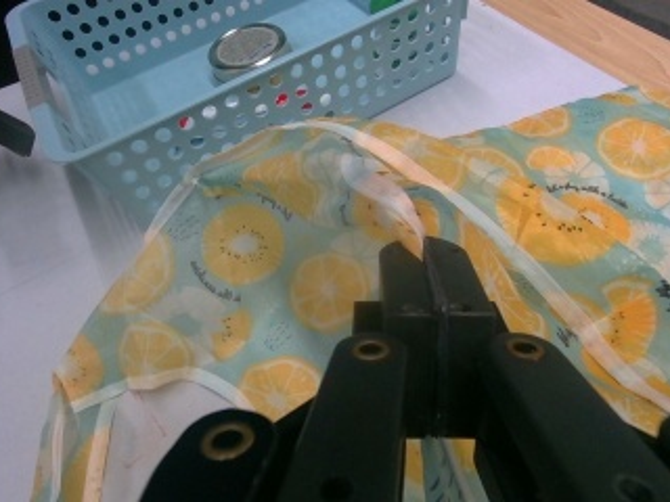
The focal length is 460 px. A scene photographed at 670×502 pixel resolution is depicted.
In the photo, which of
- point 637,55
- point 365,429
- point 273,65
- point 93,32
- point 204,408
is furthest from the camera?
point 93,32

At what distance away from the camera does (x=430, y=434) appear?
3.21 inches

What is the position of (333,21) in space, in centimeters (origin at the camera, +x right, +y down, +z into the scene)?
(0.0, -21.9, 43.4)

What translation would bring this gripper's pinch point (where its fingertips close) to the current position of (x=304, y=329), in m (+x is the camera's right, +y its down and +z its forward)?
(-0.036, 0.037, 0.143)

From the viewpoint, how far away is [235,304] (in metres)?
0.258

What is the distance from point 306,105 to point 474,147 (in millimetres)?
118

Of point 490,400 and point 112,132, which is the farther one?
point 112,132

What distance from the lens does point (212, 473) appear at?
0.176 ft

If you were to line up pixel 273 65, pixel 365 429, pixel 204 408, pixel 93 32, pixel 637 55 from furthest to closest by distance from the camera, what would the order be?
pixel 93 32 → pixel 637 55 → pixel 273 65 → pixel 204 408 → pixel 365 429

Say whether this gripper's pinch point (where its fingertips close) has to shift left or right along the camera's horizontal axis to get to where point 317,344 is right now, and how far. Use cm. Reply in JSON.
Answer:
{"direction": "left", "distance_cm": 2.9}

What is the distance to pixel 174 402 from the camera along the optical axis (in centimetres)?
25.4

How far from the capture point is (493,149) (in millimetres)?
304

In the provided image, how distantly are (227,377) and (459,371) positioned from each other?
0.654 feet

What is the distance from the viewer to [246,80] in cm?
27.1

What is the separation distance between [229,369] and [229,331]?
0.020m

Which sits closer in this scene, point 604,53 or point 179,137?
point 179,137

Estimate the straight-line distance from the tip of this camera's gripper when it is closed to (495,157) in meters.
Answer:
0.219

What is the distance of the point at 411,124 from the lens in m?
0.344

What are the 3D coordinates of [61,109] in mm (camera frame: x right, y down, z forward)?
(-176, -92, 312)

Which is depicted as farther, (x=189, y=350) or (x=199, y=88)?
(x=199, y=88)

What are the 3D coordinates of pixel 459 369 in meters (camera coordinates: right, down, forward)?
(0.022, 0.021, 0.078)

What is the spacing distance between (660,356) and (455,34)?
254 mm

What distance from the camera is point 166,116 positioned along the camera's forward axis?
10.44 inches

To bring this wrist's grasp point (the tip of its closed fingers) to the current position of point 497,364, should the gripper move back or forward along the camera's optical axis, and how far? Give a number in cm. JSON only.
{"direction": "back", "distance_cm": 4.4}

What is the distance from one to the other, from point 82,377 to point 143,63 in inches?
11.69

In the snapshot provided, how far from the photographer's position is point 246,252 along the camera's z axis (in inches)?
9.61

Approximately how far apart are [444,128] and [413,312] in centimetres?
28.2
